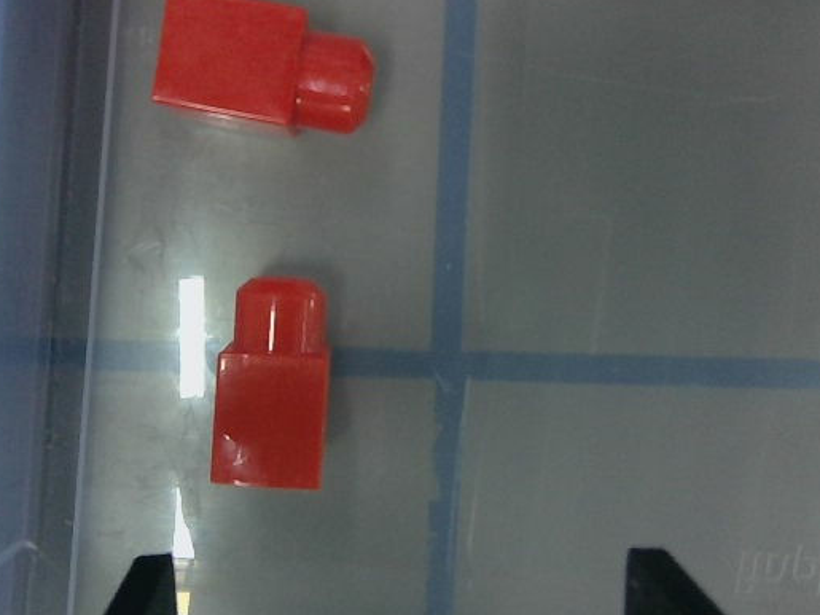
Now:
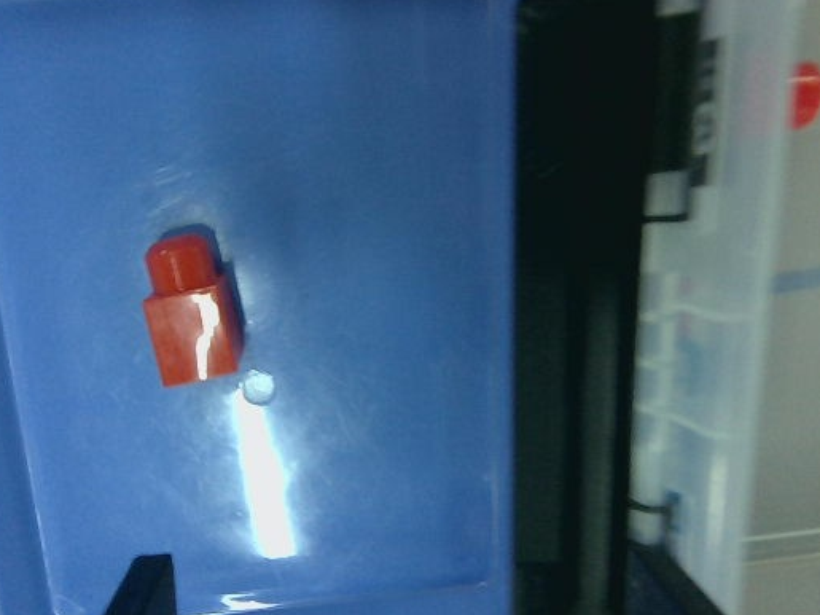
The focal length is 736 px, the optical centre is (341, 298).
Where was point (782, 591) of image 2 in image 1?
out of view
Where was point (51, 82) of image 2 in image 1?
out of view
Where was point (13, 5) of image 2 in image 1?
out of view
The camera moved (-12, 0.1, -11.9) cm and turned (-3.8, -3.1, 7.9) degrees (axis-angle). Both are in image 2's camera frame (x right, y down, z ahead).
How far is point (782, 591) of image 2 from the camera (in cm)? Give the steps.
In image 1: out of view, so can't triangulate
Depth ≈ 40.7 cm
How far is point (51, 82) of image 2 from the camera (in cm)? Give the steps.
In image 1: out of view, so can't triangulate
Depth ≈ 30.9 cm
